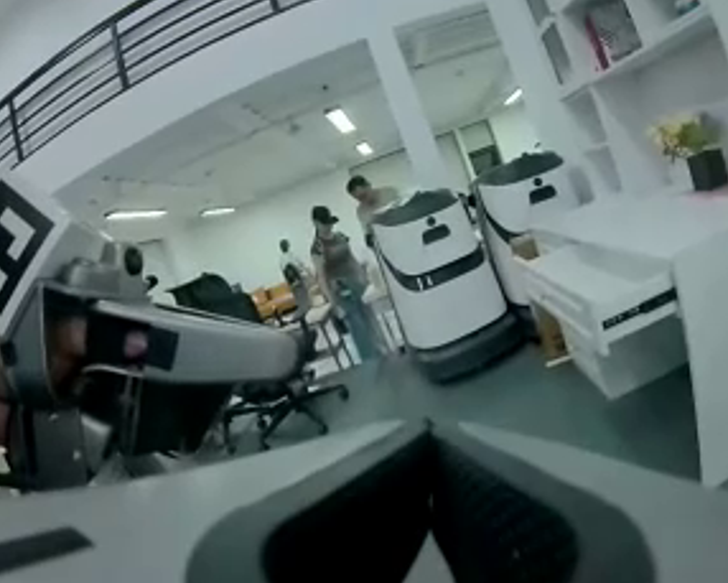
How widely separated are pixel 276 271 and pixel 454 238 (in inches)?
145.49

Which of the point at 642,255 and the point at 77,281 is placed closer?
the point at 77,281

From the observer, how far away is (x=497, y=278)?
2432 millimetres

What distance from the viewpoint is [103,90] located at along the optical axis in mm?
3141

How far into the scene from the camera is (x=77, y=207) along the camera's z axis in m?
4.350

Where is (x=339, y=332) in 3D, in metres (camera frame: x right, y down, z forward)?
(-0.226, 0.374, 3.590)

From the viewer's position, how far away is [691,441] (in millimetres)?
1002

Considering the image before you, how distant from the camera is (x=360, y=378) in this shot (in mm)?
2991

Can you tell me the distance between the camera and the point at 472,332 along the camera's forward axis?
2.192 metres

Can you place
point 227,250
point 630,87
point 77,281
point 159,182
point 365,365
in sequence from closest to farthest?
point 77,281 < point 630,87 < point 365,365 < point 159,182 < point 227,250

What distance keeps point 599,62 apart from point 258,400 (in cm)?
258.7

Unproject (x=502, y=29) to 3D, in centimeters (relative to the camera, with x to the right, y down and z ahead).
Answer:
(98.2, -196.0, 235.0)

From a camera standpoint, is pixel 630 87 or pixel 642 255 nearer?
pixel 642 255

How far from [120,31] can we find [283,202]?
9.142 feet

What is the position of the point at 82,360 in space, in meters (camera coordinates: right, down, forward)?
(-0.152, 0.039, 0.192)

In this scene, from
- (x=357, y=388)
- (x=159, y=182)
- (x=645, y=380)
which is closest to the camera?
(x=645, y=380)

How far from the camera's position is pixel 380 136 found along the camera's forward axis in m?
4.503

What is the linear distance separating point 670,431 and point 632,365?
1.162 ft

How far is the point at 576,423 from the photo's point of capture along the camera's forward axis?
1.421 metres

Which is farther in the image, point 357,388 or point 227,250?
point 227,250

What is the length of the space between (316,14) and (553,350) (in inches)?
117.21

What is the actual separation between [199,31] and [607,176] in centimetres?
345.4

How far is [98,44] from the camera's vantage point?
9.999 feet
